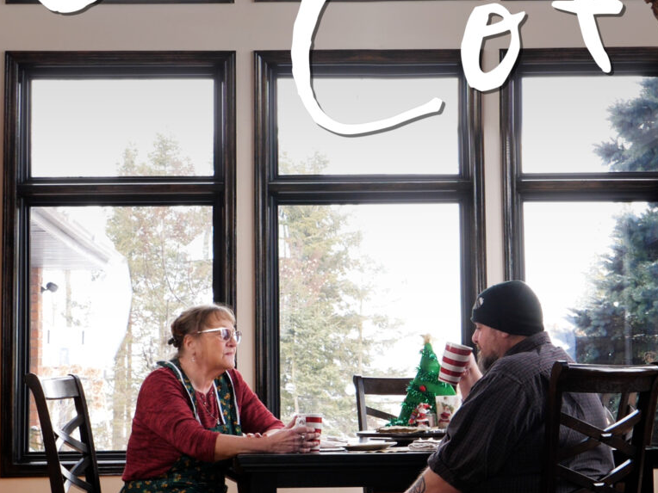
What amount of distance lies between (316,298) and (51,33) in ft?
5.72

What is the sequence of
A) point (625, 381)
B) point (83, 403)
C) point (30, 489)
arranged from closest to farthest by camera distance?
point (625, 381) < point (83, 403) < point (30, 489)

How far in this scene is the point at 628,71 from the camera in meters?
5.99

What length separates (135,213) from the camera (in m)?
5.90

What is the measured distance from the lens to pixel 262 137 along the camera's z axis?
5.82 metres

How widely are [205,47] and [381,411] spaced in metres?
1.88

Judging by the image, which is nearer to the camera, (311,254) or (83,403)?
(83,403)

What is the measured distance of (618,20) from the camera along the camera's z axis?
19.6 feet

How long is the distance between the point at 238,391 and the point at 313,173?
1.88 metres

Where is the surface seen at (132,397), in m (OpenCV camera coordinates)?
(-0.91, 0.70, 5.87)

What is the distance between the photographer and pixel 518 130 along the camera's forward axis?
19.5 feet

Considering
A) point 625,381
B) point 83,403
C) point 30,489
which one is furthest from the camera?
point 30,489

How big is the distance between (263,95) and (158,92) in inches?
19.7

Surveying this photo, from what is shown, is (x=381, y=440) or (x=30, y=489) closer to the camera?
(x=381, y=440)

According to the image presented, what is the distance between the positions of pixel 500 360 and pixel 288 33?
121 inches

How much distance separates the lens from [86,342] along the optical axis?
19.3 feet

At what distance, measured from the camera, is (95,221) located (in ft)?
19.3

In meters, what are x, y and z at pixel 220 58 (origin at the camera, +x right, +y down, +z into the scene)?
(-0.50, -0.88, 5.85)

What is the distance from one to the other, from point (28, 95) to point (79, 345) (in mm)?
1191

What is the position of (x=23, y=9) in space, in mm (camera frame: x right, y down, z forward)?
(-1412, -1096, 5809)

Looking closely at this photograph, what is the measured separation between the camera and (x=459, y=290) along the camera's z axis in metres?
5.89

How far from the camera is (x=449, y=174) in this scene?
5.91 m

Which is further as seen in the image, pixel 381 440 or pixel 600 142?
pixel 600 142
